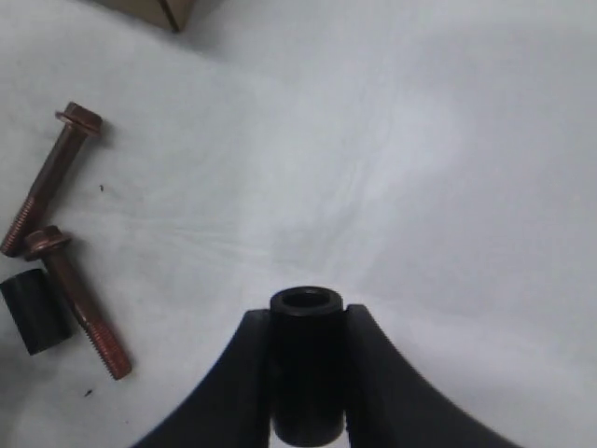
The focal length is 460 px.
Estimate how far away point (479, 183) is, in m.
0.22
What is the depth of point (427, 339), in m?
0.22
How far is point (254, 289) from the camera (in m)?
0.22
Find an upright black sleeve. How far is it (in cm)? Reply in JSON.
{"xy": [307, 364], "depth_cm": 10.2}
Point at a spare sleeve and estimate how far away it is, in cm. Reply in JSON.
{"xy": [32, 307], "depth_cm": 19.8}
